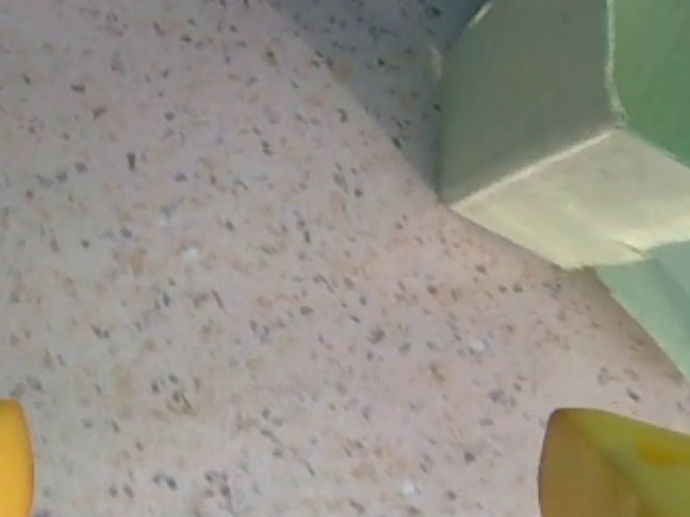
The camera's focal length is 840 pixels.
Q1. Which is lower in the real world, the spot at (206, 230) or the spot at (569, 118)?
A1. the spot at (206, 230)

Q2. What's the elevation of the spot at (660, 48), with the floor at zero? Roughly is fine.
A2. around 8 centimeters

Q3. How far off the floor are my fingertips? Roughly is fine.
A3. around 11 centimeters

